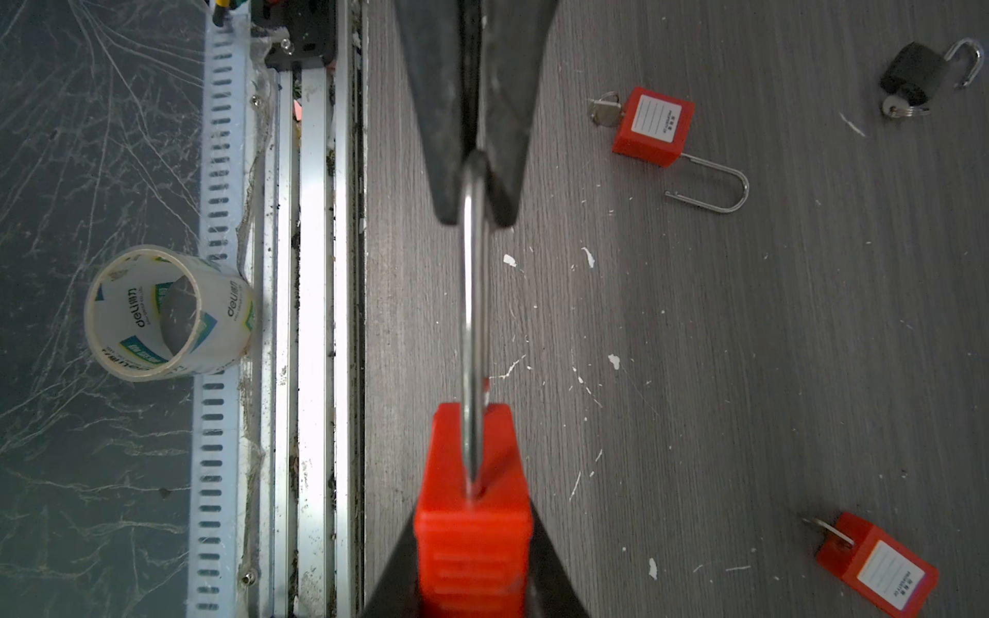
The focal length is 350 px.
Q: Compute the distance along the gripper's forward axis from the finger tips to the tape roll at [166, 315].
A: 19.2 cm
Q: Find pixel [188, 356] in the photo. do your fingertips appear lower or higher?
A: Lower
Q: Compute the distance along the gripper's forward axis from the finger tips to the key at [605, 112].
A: 24.0 cm
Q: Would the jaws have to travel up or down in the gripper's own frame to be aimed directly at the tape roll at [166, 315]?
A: Down
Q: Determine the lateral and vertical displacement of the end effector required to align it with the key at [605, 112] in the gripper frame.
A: 10.6 cm right, 9.6 cm up
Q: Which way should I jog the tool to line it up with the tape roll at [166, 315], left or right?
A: Left
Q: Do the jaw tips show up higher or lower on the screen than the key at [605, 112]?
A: Lower
